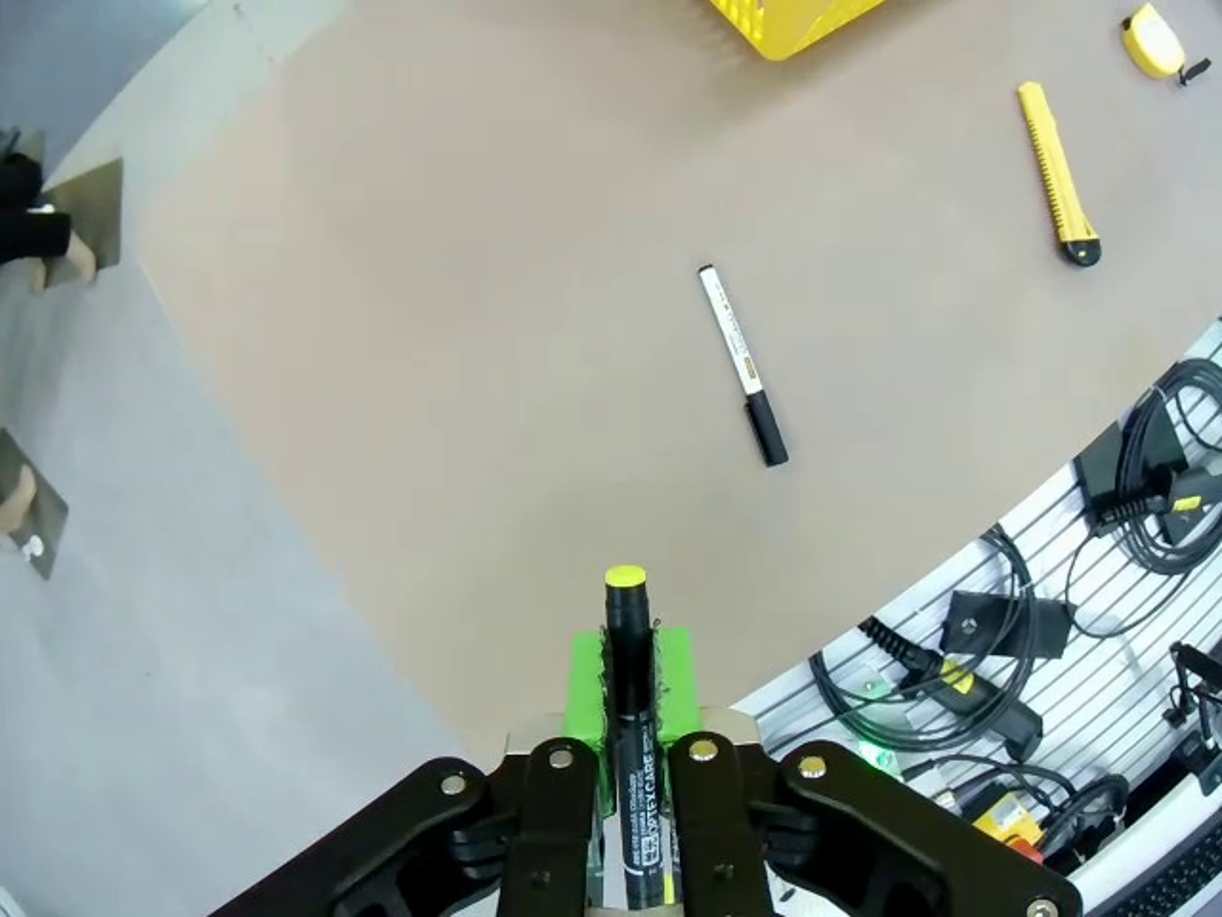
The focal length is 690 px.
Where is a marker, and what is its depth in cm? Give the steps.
Location: (766, 428)
Edge pixels: (707, 265), (778, 463)
Apparent size = √((778 − 707)² + (463 − 265)²) = 210 px
Real size ≈ 13.7 cm
Depth = focal length × real size / apparent size = 690 × 13.7 / 210 = 45.0 cm
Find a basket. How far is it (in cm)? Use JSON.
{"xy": [778, 27], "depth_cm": 33.9}
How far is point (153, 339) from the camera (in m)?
1.39
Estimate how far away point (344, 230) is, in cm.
44.9
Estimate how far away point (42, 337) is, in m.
1.41
